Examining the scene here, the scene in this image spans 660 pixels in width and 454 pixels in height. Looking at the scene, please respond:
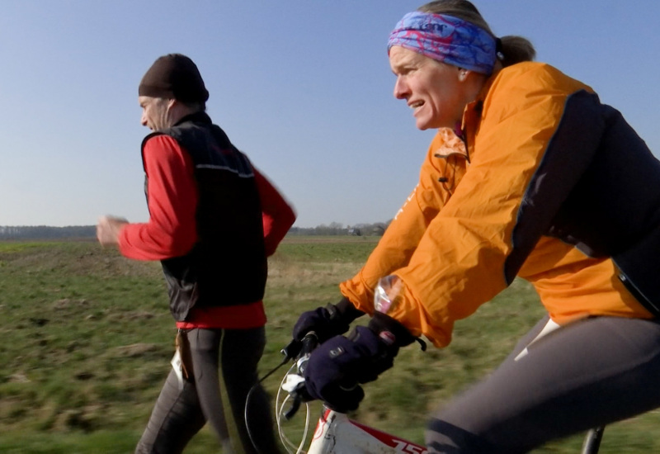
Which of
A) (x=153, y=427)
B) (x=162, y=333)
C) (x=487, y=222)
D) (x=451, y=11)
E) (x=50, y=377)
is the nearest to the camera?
(x=487, y=222)

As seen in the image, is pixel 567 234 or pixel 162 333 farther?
pixel 162 333

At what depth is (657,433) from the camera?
13.7 ft

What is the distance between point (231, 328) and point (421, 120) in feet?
4.05

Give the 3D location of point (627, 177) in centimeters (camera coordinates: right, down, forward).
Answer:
(79, -13, 171)

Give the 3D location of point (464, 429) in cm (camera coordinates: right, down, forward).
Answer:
(34, 50, 161)

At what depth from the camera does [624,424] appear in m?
4.64

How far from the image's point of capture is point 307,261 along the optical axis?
104ft

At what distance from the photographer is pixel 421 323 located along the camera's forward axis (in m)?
1.54

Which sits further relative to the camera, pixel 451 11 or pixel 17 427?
pixel 17 427

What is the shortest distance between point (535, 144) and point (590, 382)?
611 mm

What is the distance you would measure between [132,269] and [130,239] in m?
26.7

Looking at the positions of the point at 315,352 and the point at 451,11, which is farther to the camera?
the point at 451,11

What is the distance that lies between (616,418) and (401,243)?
98 centimetres

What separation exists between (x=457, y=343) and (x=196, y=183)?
6373 mm

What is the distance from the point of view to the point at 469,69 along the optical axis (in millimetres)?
1969

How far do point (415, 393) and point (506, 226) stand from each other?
4.75 metres

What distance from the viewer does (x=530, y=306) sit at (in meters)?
12.2

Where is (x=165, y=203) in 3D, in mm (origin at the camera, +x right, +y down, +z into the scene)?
(-655, -94, 2582)

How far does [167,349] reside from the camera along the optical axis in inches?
346

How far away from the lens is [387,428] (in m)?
4.93

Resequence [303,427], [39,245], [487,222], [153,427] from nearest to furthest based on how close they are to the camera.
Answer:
[487,222] → [153,427] → [303,427] → [39,245]

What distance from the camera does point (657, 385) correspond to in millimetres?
1655
